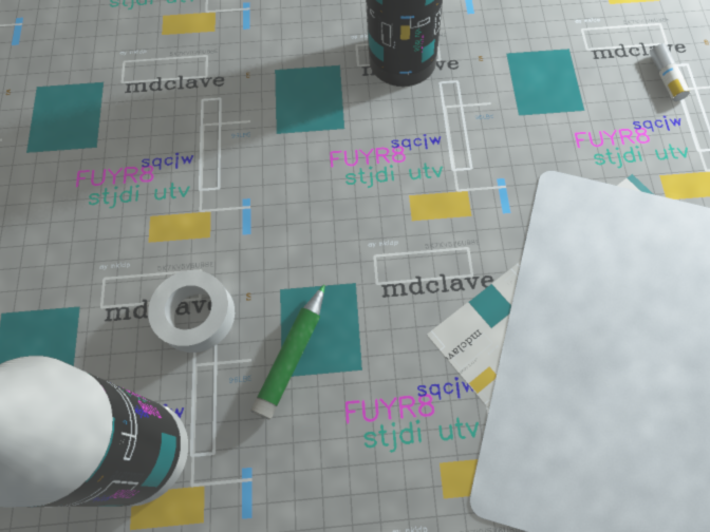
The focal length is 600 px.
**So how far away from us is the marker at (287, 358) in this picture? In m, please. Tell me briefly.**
It's 0.408 meters away.

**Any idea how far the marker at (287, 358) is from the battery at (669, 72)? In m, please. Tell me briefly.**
My estimate is 0.382 meters.

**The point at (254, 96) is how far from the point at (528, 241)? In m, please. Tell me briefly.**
Close to 0.254 meters.

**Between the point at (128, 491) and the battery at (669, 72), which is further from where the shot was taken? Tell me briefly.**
My answer is the battery at (669, 72).

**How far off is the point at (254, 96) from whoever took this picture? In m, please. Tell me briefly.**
The point at (254, 96) sits about 0.507 meters away.

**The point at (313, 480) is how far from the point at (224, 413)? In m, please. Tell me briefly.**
Around 0.075 meters, point to point.

